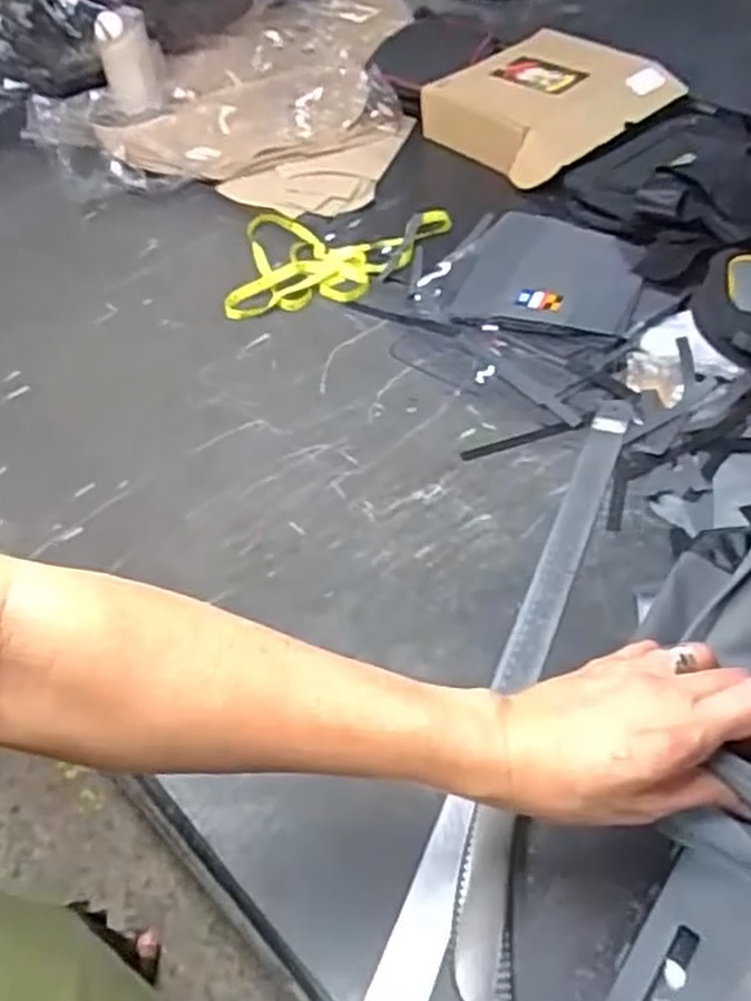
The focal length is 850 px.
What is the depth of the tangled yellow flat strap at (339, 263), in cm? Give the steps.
Edge pixels: (246, 233), (451, 228)
Physical span ~ 23.9 cm
Apparent span = sqrt((451 - 246)**2 + (233 - 228)**2) = 205 px
Depth = focal length * physical span / apparent span = 850 * 23.9 / 205 = 99.1 cm
